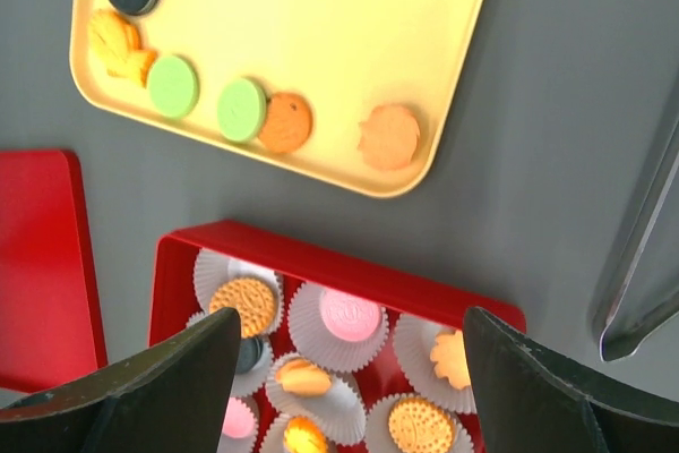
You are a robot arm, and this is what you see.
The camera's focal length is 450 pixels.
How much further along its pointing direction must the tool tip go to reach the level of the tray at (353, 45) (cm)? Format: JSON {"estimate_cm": 21.3}
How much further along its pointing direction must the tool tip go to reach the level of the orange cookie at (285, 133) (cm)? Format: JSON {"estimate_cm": 18.6}
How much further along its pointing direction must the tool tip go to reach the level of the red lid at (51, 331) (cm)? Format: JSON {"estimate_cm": 14.8}
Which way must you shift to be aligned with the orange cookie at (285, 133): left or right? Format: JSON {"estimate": "left"}
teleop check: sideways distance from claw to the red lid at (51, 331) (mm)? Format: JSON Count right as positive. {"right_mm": -310}
